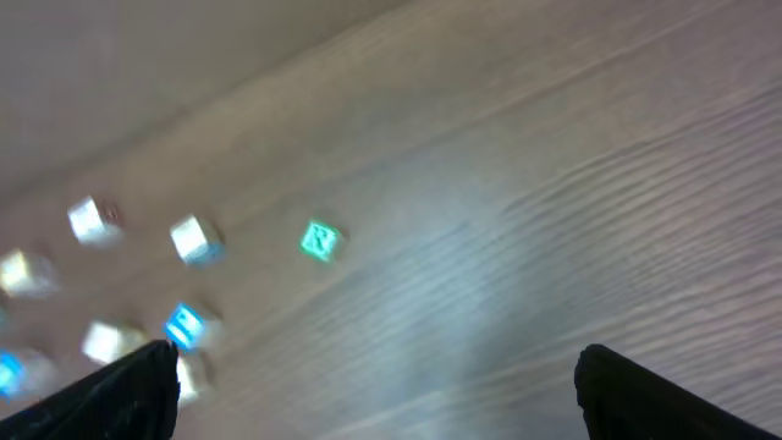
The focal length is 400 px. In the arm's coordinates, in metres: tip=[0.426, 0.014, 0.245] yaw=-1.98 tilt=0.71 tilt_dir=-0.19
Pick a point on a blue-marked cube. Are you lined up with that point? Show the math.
Blue-marked cube: at (183, 324)
Going straight down, the gripper lands at: (442, 337)
Error right in the image: about -0.224 m
Error up in the image: about 0.008 m
Image right, in the arm's axes = (cos(yaw), sin(yaw)) = (cos(-1.98), sin(-1.98)) = (-0.398, -0.917)
Image up, in the arm's axes = (-sin(yaw), cos(yaw)) = (0.917, -0.398)
Move = error right * image right + error up * image up = -0.224 * (-0.398, -0.917) + 0.008 * (0.917, -0.398) = (0.096, 0.202) m
Goal = tip + move = (0.426, 0.014) + (0.096, 0.202) = (0.522, 0.216) m
Distance to move = sqrt(0.096^2 + 0.202^2) = 0.224 m
Lined up (within 0.02 m)? 0.224 >= 0.02, so no
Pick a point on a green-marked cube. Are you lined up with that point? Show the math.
Green-marked cube: at (320, 240)
Going straight down, the gripper lands at: (442, 337)
Error right in the image: about -0.101 m
Error up in the image: about 0.080 m
Image right, in the arm's axes = (cos(yaw), sin(yaw)) = (cos(-1.98), sin(-1.98)) = (-0.398, -0.917)
Image up, in the arm's axes = (-sin(yaw), cos(yaw)) = (0.917, -0.398)
Move = error right * image right + error up * image up = -0.101 * (-0.398, -0.917) + 0.080 * (0.917, -0.398) = (0.114, 0.061) m
Goal = tip + move = (0.426, 0.014) + (0.114, 0.061) = (0.540, 0.075) m
Distance to move = sqrt(0.114^2 + 0.061^2) = 0.129 m
Lined up (within 0.02 m)? 0.129 >= 0.02, so no
